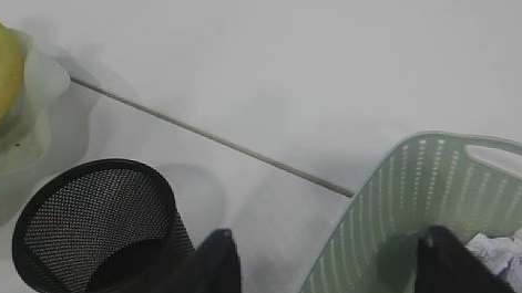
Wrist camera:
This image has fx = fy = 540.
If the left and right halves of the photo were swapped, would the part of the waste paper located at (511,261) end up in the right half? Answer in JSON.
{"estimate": "no"}

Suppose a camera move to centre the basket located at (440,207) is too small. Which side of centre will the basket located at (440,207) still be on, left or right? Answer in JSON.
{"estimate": "right"}

